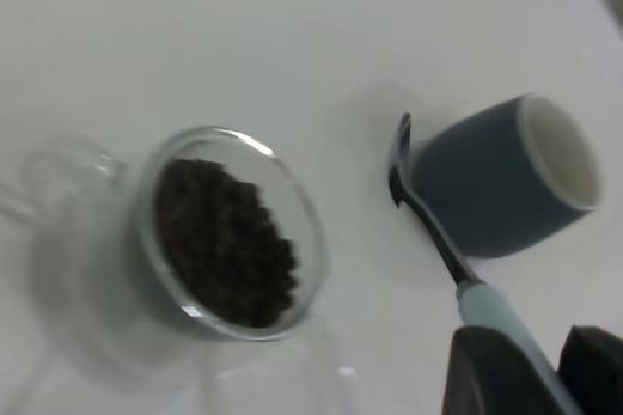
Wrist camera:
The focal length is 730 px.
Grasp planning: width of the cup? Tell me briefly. 4.1 inches or so.
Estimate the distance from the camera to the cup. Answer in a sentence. That's 16.9 inches.
